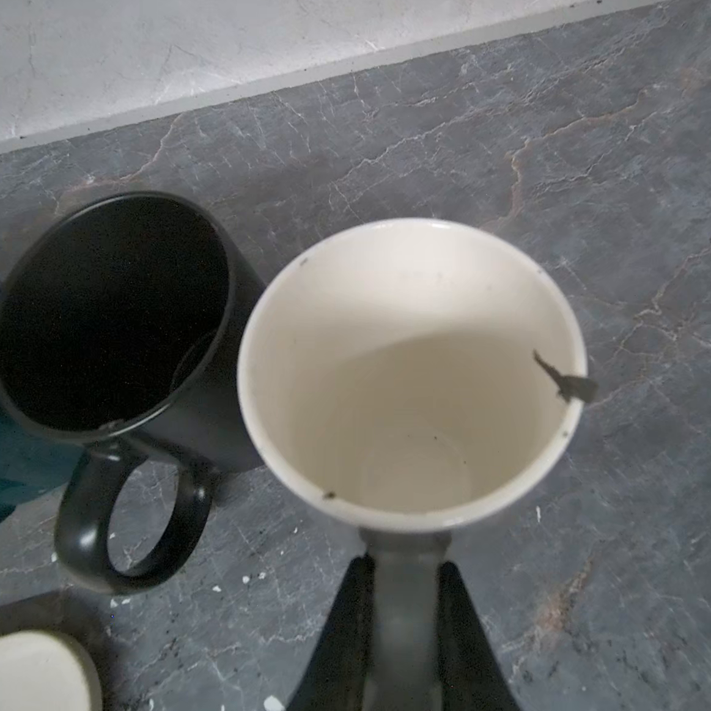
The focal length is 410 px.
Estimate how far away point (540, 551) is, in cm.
18.5
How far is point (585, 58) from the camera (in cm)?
29.1
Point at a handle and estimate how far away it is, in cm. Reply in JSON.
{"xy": [104, 467], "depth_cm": 12.9}
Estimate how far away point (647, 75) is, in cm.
28.2
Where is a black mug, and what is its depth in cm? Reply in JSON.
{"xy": [129, 296], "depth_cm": 17.4}
